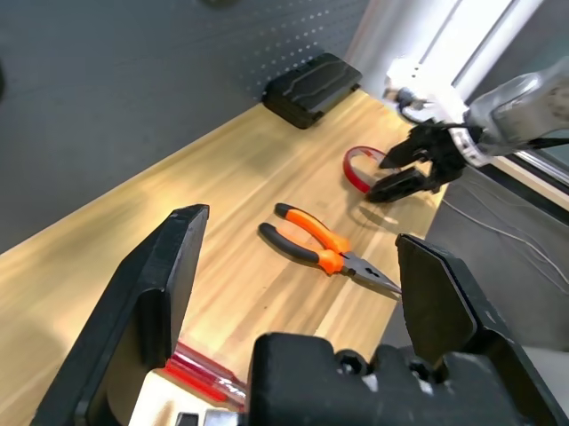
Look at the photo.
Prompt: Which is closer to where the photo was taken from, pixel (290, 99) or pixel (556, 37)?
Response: pixel (290, 99)

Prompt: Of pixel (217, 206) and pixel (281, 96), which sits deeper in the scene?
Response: pixel (281, 96)

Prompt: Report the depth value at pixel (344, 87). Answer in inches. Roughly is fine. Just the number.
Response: 22

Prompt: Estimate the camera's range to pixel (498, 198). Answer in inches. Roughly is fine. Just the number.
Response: 60

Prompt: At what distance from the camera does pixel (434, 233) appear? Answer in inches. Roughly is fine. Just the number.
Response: 51

